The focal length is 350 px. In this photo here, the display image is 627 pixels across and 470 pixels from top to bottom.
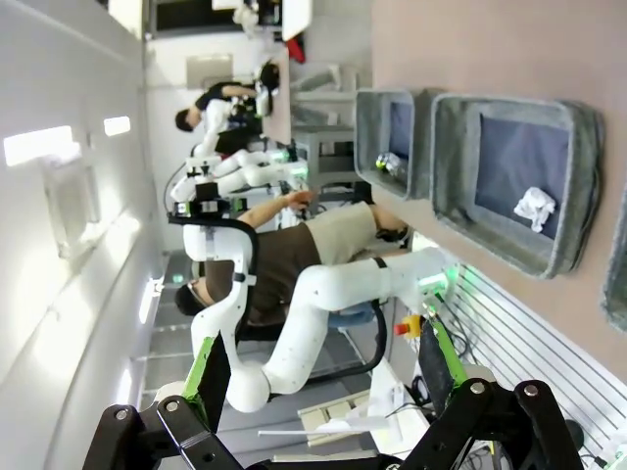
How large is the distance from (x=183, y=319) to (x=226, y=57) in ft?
13.769

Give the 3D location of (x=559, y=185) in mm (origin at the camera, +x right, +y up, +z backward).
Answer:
(338, 77, -401)

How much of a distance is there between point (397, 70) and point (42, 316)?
7.763 ft

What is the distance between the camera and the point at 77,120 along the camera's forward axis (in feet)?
8.903

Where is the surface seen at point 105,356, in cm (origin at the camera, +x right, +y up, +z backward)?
(-183.6, -102.3, -273.6)

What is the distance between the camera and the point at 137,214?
4662 mm

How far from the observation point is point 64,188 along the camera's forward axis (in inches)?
92.74

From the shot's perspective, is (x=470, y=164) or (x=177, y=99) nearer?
(x=470, y=164)

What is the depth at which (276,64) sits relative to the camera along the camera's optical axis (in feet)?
7.050

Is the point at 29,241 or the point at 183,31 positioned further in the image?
the point at 183,31

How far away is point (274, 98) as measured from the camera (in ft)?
7.451

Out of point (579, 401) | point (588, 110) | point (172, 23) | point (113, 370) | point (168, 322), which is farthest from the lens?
point (172, 23)

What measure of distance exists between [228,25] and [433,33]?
575.1 centimetres

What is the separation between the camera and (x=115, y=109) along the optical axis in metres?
3.834

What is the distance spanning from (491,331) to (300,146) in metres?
1.902

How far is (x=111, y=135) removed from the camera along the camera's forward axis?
3.663 metres

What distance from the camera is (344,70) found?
10.748ft

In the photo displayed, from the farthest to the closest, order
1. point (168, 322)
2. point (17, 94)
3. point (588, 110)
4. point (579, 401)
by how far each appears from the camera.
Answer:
point (168, 322) → point (17, 94) → point (579, 401) → point (588, 110)

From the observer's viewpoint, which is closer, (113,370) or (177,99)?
(113,370)

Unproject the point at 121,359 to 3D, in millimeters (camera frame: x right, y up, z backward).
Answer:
(-1876, -1167, -3104)

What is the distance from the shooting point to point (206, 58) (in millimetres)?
5288

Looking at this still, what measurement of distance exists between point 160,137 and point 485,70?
6055 millimetres

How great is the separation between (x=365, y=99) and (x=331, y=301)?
51.3 centimetres
